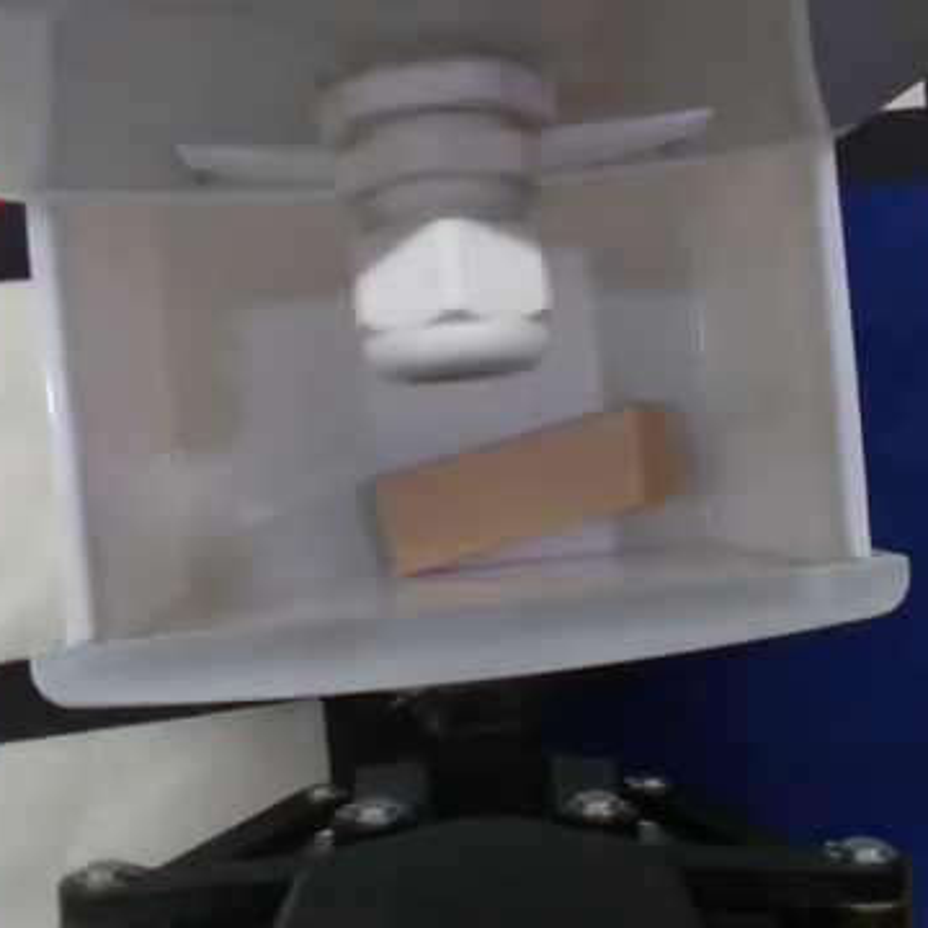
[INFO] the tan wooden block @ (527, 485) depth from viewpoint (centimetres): 28.3
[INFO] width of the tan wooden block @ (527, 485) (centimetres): 2.7
